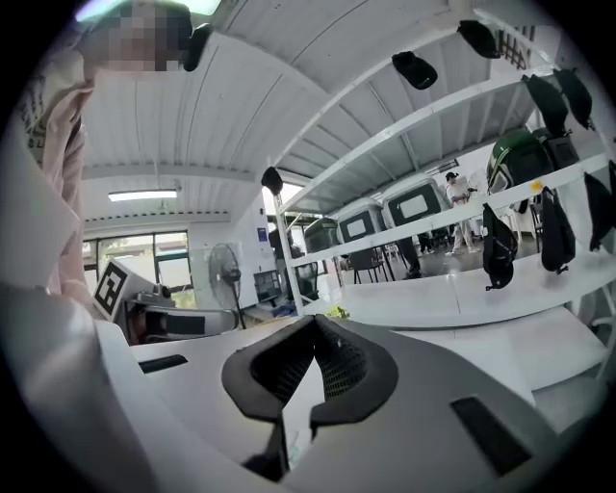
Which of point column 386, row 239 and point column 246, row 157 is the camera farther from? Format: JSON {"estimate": "point column 246, row 157"}
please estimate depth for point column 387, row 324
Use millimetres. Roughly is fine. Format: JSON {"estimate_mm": 561}
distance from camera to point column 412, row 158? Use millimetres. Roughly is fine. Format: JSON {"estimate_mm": 708}
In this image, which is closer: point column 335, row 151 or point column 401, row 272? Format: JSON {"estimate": "point column 335, row 151"}
